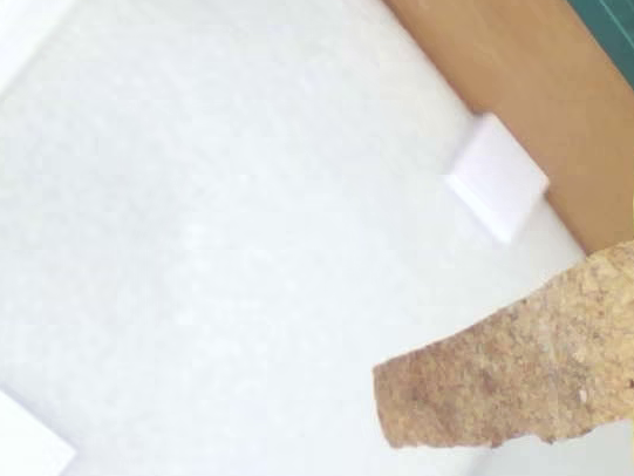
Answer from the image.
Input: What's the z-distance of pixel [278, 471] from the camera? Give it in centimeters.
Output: Depth: 57.8 centimeters.
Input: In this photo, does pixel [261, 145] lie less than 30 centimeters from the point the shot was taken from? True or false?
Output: false
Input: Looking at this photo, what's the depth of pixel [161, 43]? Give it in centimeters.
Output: The depth is 54.9 centimeters.
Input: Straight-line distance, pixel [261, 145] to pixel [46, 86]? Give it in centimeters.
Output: Somewhere around 15.1 centimeters.
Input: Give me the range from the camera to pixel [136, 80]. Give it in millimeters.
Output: About 538 millimeters from the camera.
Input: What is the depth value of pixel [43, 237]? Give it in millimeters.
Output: 500 millimeters.
